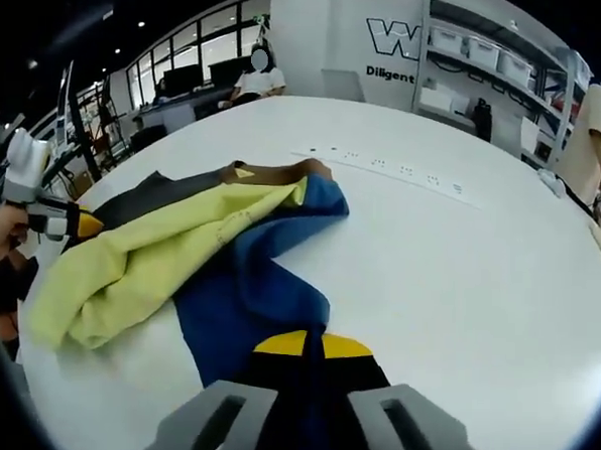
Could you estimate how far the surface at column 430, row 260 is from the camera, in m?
0.156 metres.
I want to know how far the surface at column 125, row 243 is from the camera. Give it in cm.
12.0 centimetres.
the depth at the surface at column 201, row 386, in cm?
9.0 centimetres.
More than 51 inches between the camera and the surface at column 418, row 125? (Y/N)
N.
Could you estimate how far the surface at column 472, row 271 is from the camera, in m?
0.143 metres.
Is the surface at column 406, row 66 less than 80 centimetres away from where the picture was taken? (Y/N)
N.
